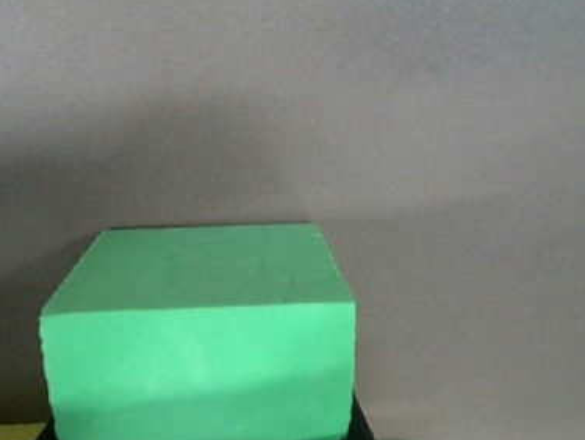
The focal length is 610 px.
Query: what is distance of pixel (269,285) to the camera
Result: About 12.5 centimeters.
Query: How far does pixel (172,425) lie from the point of view of this shot?
Result: About 12.0 centimeters.
Query: camera to pixel (282,140) distance pls
Result: About 16.5 centimeters.
Query: How far into the scene is pixel (27,396), counting from the camera?
Result: About 18.1 centimeters.
Query: I want to know how far pixel (172,425) is from pixel (269,285).
Result: About 3.3 centimeters.
Query: Roughly how far is pixel (27,396) from pixel (74,138) in the actual scene?
Result: About 8.2 centimeters.
Query: I'd like the distance from the camera to pixel (313,127).
Result: About 16.5 centimeters.
Query: Using depth, how far is pixel (294,251) from pixel (313,127)?
Result: About 3.8 centimeters.
